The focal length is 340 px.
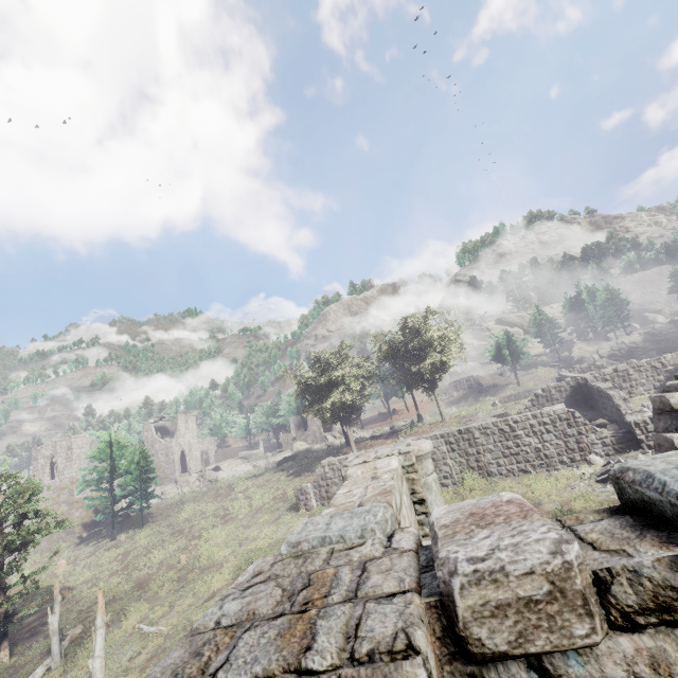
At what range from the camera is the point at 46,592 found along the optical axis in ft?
78.7

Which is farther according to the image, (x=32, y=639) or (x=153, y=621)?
(x=32, y=639)

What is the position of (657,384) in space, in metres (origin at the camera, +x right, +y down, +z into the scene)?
(21.88, 3.09, 23.30)

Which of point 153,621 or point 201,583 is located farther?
point 201,583

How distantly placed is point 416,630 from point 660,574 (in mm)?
1041

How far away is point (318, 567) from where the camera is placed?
2.18 m

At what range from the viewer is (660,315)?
78.2 m

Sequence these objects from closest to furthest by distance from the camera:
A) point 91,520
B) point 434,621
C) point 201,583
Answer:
point 434,621, point 201,583, point 91,520

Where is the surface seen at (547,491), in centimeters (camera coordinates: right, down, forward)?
(959, 700, 1561)

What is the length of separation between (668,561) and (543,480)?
692 inches

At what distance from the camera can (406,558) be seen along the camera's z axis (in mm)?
1963

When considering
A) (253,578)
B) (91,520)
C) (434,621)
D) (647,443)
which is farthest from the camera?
(91,520)

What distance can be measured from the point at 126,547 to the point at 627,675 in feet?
120

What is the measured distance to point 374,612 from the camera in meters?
1.52

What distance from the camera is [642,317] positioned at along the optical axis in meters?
78.0

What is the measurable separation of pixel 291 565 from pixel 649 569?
196 cm

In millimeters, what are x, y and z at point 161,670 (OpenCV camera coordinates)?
(-807, 1505, 1541)

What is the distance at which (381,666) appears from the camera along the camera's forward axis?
49.2 inches

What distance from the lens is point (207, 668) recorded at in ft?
4.78

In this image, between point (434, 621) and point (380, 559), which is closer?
point (434, 621)

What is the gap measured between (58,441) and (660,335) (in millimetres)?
75015

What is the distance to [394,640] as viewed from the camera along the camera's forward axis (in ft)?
4.29

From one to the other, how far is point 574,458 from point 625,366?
38.1 feet
